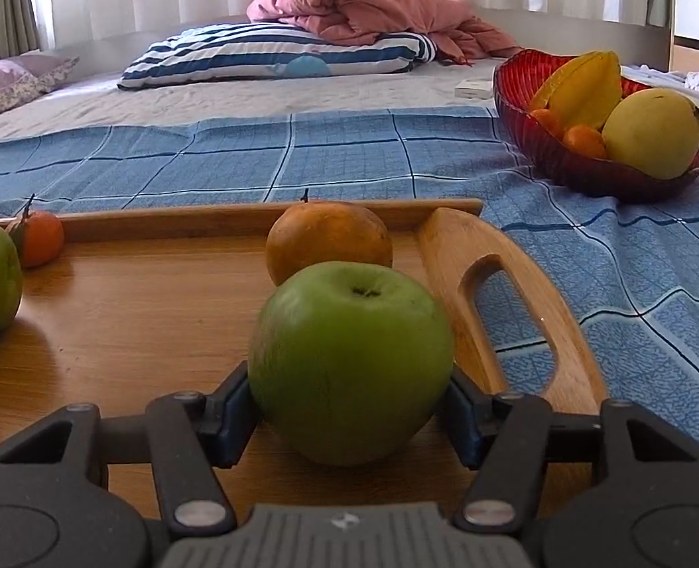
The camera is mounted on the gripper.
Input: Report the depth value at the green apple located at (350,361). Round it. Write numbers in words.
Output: Eleven centimetres.
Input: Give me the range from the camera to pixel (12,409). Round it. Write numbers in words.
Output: Sixteen centimetres.
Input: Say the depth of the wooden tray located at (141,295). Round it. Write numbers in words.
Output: Twenty-three centimetres.
